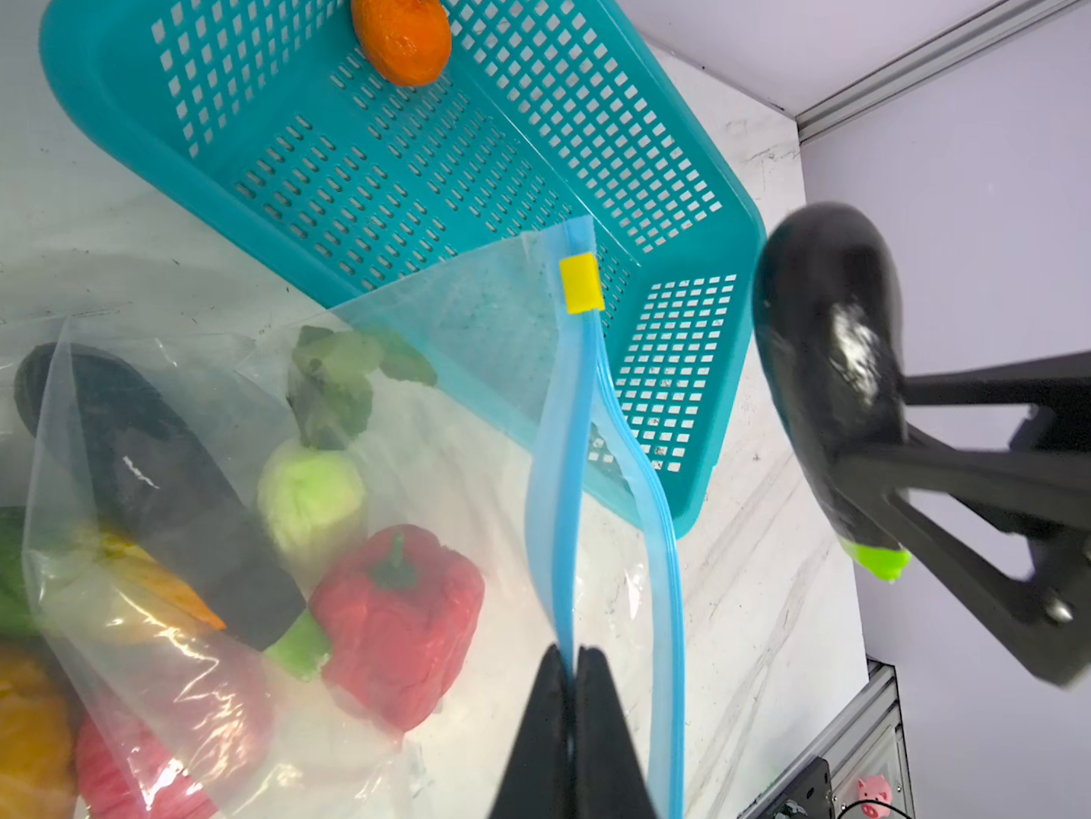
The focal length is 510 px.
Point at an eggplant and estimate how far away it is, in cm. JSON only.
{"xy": [165, 496], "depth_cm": 20.7}
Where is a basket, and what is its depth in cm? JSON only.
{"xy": [205, 65], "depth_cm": 22.5}
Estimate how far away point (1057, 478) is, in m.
0.134
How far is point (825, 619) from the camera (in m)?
0.614
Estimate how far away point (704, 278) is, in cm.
42.8
